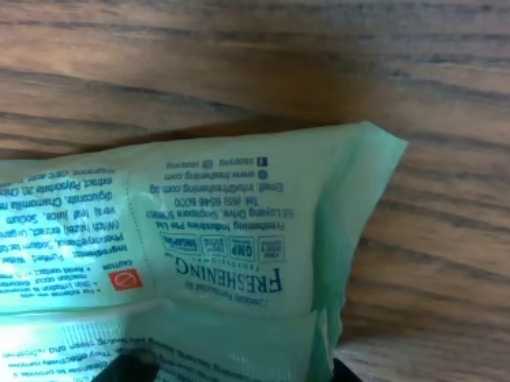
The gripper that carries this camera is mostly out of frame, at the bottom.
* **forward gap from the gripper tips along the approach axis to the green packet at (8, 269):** 0.006 meters
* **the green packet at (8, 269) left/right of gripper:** left
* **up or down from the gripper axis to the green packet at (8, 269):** up
